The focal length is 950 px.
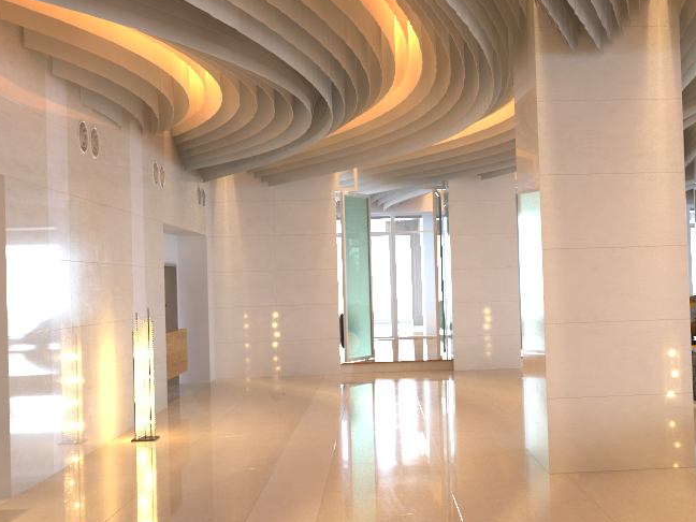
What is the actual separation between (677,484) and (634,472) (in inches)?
23.0

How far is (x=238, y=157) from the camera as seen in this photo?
46.0 feet

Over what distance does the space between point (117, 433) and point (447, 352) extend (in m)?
9.38

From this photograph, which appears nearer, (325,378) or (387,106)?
(387,106)

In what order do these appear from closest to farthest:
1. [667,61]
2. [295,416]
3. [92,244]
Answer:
[667,61], [92,244], [295,416]

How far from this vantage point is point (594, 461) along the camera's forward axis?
780 cm

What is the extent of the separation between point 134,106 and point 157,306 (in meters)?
3.07

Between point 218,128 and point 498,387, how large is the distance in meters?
5.65

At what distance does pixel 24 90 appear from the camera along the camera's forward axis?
8.52 m

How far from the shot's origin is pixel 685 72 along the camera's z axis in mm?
9176

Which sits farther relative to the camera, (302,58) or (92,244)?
(92,244)

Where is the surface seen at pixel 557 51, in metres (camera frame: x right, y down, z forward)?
(1.77, -1.77, 7.90)

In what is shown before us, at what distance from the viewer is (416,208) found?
2465 cm

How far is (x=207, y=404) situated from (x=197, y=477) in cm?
544

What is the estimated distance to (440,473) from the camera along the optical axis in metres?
8.08

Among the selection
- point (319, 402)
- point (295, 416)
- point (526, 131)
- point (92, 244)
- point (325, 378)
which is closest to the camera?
point (526, 131)

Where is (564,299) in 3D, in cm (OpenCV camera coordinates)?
(181, 32, 784)

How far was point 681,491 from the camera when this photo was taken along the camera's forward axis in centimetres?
693

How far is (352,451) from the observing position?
9355 millimetres

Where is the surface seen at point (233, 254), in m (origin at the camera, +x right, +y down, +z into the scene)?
(-2.08, -0.13, 17.85)

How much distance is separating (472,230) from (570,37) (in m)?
9.95

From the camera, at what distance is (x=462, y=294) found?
17.4 meters

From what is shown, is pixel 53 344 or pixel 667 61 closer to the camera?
pixel 667 61
